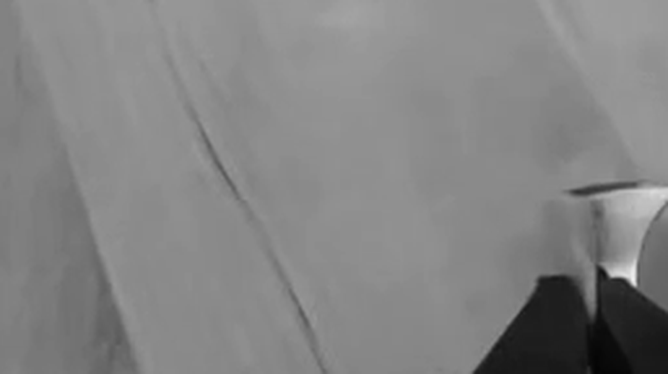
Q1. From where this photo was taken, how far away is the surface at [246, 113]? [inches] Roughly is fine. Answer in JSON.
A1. {"answer_in": 6}

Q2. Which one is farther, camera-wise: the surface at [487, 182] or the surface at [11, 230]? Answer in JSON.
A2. {"answer": "surface at [11, 230]"}

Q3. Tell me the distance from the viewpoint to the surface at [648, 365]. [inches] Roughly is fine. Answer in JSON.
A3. {"answer_in": 3}

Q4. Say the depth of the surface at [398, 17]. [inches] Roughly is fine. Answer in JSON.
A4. {"answer_in": 6}

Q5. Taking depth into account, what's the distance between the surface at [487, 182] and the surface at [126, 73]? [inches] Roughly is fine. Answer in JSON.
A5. {"answer_in": 3}

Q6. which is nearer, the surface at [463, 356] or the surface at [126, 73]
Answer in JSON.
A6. {"answer": "surface at [463, 356]"}

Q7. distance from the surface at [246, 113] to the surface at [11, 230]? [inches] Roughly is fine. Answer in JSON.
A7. {"answer_in": 2}

